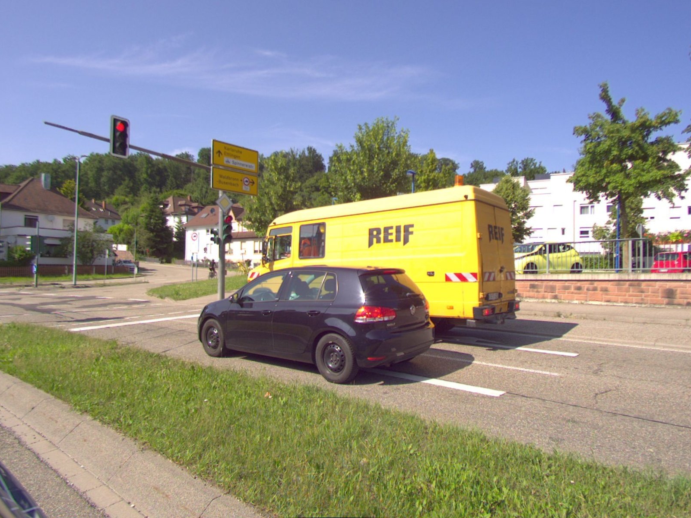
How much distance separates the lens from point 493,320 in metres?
7.34

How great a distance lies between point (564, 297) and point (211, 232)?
63.5 m

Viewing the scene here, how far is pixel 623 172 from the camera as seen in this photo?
14.2 m

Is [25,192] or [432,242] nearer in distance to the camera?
[432,242]

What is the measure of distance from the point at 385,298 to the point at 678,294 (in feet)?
37.1

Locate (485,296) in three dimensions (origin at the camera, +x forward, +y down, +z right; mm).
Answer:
(7069, 598, 2275)

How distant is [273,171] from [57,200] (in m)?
39.8

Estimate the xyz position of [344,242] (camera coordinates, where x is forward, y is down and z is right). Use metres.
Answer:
(8.79, -0.32, -0.02)

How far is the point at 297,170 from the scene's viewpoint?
1224 inches

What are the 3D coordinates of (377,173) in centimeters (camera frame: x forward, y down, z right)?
(2005, -387, 148)

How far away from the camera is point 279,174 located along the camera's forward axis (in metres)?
31.2

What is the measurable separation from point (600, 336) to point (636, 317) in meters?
2.97

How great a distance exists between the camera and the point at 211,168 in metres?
17.1

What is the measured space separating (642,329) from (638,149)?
7437 millimetres

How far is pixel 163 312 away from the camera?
1425 centimetres

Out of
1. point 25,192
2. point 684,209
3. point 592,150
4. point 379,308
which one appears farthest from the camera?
point 25,192

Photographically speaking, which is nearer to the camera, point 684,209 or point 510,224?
point 510,224

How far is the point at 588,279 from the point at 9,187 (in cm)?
6286

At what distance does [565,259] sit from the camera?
16899mm

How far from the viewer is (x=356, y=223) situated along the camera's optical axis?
8658mm

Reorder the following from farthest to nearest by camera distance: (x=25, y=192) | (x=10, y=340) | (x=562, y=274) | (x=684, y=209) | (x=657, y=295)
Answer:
(x=25, y=192), (x=684, y=209), (x=562, y=274), (x=657, y=295), (x=10, y=340)

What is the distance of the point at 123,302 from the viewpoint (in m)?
18.2

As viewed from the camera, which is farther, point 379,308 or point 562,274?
point 562,274
